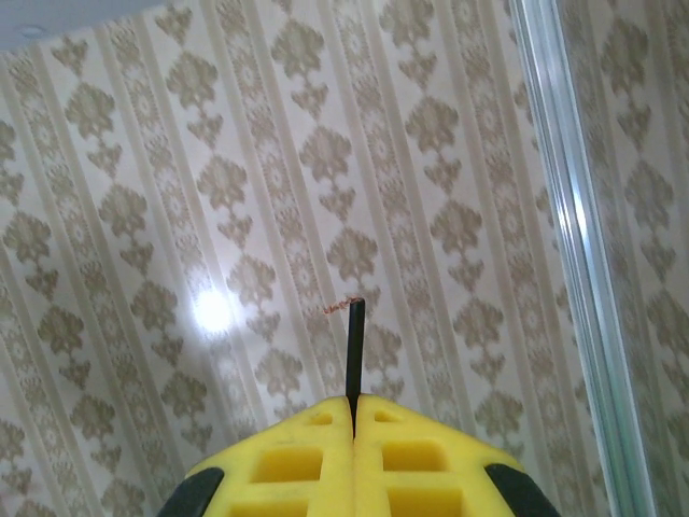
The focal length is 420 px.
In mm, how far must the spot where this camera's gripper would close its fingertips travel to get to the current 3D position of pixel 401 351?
497

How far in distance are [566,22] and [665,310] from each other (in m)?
0.33

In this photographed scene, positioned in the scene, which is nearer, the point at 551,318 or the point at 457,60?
the point at 457,60

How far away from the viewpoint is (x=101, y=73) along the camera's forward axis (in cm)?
53.6

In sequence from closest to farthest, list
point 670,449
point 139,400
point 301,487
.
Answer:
point 301,487
point 670,449
point 139,400

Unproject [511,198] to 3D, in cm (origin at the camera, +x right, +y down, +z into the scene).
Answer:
(21.3, -7.7, 54.4)

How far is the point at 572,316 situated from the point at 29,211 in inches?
29.36

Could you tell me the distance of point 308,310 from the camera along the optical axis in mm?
572

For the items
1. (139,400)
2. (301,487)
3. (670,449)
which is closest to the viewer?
(301,487)

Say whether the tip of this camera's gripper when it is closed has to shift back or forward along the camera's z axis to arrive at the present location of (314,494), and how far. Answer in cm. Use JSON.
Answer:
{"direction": "back", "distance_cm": 3.4}

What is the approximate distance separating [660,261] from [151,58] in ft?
2.07

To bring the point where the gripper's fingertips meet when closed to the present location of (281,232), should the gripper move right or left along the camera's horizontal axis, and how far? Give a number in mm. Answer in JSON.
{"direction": "left", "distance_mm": 89}

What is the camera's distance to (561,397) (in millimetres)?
578

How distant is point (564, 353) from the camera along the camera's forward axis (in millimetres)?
570

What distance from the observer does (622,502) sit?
58.0cm

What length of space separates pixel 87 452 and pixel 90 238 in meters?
0.32

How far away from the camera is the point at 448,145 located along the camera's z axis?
537 millimetres

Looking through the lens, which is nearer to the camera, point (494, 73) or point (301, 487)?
point (301, 487)

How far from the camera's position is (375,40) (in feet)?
1.71

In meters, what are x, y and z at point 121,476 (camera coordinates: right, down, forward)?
(-0.334, 0.322, 0.612)

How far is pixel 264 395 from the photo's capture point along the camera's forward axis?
1.936ft

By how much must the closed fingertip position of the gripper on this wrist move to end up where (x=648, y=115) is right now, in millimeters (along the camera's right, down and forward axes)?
(275, -166, 288)

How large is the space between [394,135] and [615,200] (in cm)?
26.6

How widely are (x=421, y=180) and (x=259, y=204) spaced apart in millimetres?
213

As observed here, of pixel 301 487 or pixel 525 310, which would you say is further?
pixel 525 310

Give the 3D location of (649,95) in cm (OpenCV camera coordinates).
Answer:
(27.2, -14.6, 37.3)

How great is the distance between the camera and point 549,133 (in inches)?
19.77
